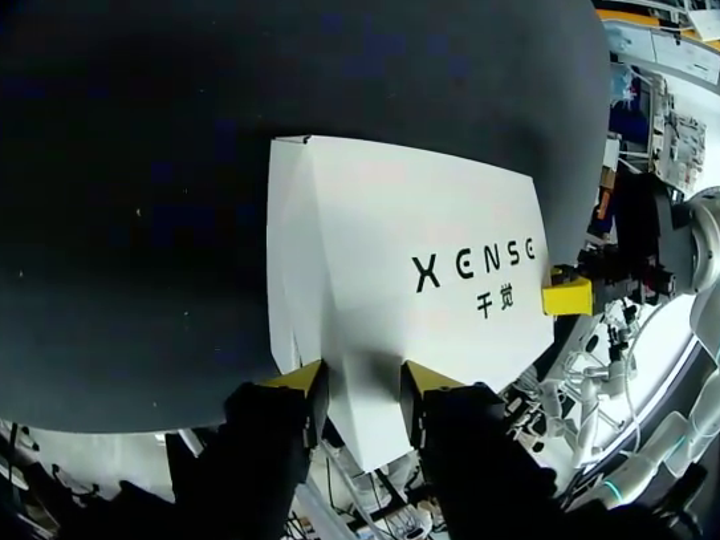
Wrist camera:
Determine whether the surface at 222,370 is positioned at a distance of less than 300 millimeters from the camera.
yes
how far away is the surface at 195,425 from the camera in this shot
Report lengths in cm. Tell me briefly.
The estimated depth of the surface at 195,425 from the camera is 18.0 centimeters.
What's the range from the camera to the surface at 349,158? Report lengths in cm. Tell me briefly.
In this image, the depth of the surface at 349,158 is roughly 9.9 centimeters.
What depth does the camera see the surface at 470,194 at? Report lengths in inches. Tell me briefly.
The surface at 470,194 sits 5.3 inches from the camera.
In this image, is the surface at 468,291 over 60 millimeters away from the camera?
yes
